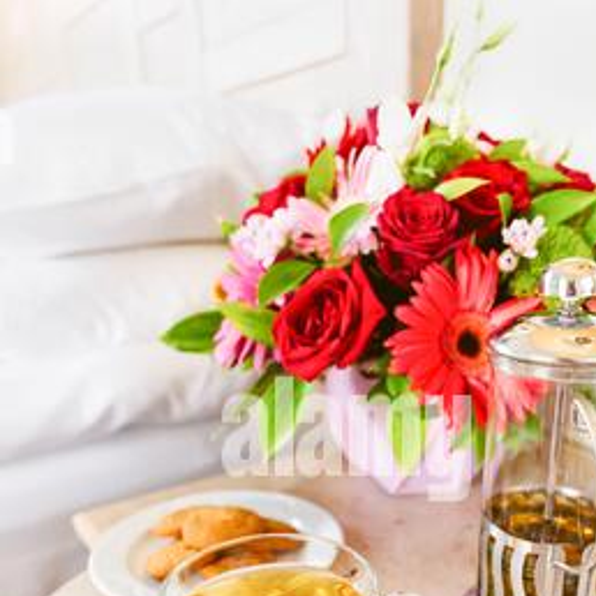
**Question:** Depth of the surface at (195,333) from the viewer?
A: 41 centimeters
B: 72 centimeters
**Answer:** B

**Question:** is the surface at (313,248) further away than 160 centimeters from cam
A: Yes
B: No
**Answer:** B

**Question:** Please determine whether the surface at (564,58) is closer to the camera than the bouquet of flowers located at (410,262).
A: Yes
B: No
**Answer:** B

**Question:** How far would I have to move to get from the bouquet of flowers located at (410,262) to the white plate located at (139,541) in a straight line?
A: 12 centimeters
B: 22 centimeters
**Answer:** B

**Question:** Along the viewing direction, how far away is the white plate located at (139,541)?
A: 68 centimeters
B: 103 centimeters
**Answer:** A

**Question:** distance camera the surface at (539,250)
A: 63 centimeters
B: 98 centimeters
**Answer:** A

